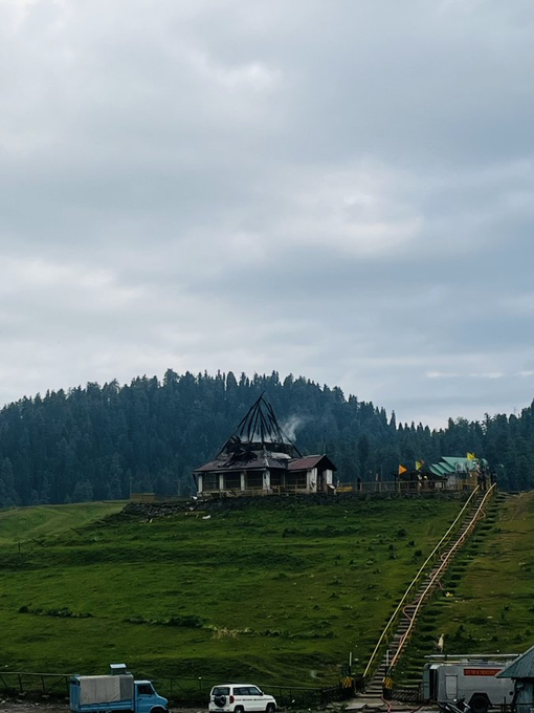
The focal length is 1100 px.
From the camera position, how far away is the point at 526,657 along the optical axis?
4047 cm

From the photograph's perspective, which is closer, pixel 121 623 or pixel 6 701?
pixel 6 701

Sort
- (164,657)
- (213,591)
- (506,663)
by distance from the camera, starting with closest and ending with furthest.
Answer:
1. (506,663)
2. (164,657)
3. (213,591)

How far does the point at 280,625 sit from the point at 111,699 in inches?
727

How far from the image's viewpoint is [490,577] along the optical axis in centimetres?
7506

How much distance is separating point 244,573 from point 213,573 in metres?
2.40

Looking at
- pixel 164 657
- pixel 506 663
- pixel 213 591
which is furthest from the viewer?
pixel 213 591

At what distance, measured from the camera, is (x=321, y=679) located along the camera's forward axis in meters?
54.9

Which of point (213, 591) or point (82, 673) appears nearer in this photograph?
point (82, 673)

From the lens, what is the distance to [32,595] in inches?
3113

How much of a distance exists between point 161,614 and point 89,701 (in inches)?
801

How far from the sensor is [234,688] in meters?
48.8

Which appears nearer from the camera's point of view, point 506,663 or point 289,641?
point 506,663

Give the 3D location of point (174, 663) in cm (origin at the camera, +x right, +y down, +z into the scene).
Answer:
(-480, 1587, 5678)

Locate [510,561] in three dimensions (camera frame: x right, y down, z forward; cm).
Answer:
(1754, 1475, 7894)

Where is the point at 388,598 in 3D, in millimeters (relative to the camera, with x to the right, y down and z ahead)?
(7772, 15377, 69812)

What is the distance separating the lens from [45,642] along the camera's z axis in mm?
65125

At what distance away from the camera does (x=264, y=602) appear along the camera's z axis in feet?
233

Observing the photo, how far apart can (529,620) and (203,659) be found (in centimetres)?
1976

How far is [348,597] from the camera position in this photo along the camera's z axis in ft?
233

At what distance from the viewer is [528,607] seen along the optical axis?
219 ft

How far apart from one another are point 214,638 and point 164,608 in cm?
814

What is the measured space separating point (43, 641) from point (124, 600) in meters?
9.24
